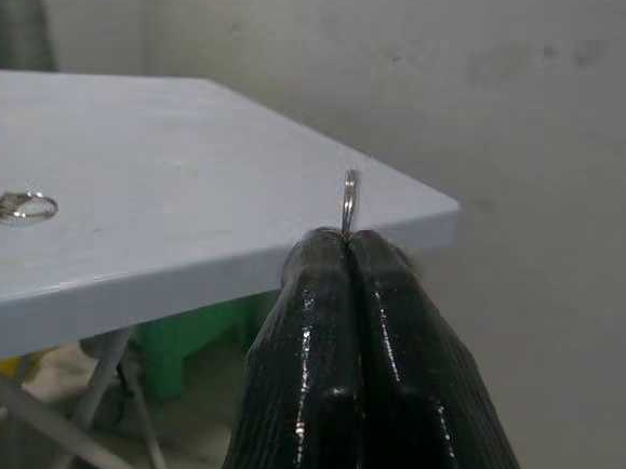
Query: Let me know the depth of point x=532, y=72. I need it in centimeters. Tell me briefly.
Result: The range from the camera to point x=532, y=72 is 52.1 centimeters.
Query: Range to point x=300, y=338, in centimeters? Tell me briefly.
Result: The distance between the lens and point x=300, y=338 is 6.2 centimeters.
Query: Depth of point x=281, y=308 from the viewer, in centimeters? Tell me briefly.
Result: Measured from the camera, point x=281, y=308 is 6.9 centimeters away.
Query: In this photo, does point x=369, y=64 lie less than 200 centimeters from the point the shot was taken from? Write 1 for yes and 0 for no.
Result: 1
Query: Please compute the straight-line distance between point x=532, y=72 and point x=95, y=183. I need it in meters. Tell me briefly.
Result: The Euclidean distance from point x=532, y=72 to point x=95, y=183 measures 0.494 meters.
